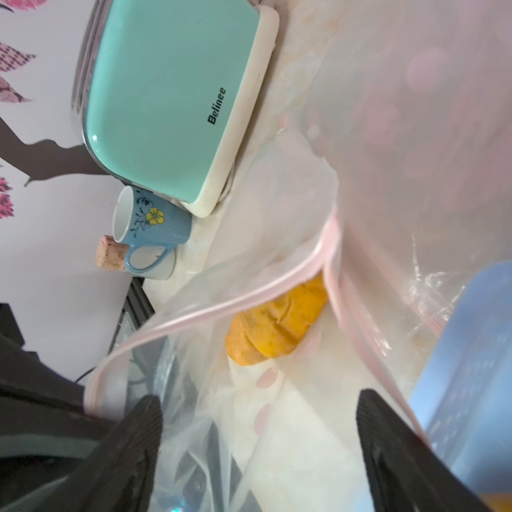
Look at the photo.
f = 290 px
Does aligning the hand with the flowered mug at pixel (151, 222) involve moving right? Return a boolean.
False
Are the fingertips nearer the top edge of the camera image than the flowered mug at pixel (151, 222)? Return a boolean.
False.
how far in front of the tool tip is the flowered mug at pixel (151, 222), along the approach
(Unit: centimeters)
That'd be 32.7 cm.
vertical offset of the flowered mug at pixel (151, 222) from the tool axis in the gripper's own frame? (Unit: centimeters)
Shift 7.1 cm down.
